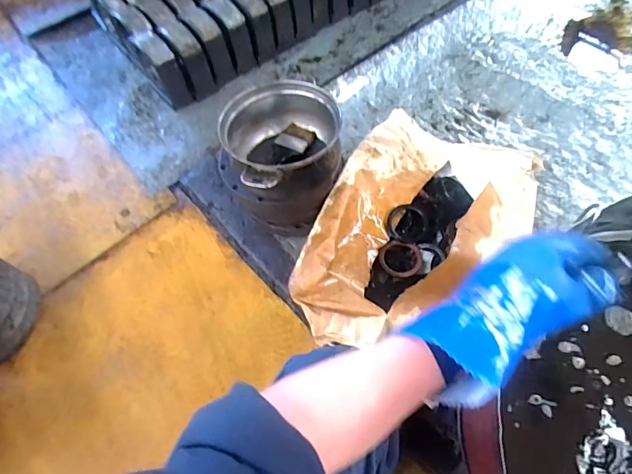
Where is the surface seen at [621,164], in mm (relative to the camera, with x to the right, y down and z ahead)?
(700, -166, 988)

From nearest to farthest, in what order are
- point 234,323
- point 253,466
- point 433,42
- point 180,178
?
point 253,466 < point 234,323 < point 180,178 < point 433,42

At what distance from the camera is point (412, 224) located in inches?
36.67

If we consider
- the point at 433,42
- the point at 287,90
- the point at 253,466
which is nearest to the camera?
the point at 253,466

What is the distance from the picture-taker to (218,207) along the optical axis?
106.5cm

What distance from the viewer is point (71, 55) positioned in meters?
1.40

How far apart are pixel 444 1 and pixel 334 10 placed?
1.187 feet

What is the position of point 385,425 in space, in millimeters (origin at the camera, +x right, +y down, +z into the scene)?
(53, 145, 339)

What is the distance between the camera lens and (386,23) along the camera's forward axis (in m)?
1.38

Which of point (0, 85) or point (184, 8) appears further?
point (0, 85)

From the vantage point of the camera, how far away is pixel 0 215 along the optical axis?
1140mm

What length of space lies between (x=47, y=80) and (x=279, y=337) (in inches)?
42.62

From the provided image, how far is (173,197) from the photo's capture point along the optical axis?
1.11 metres

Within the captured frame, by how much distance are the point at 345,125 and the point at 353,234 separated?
400 millimetres

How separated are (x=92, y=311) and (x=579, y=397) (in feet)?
3.10

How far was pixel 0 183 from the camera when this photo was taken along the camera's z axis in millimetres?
1190

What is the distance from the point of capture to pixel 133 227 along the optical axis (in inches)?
42.89

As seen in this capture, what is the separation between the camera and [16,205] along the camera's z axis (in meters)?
1.15

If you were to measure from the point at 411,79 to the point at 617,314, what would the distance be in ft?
2.77

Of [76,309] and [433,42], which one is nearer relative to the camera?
[76,309]

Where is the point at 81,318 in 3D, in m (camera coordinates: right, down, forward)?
(-0.518, 0.181, 0.991)

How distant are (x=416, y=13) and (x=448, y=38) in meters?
0.20

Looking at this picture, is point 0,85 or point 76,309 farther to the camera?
point 0,85
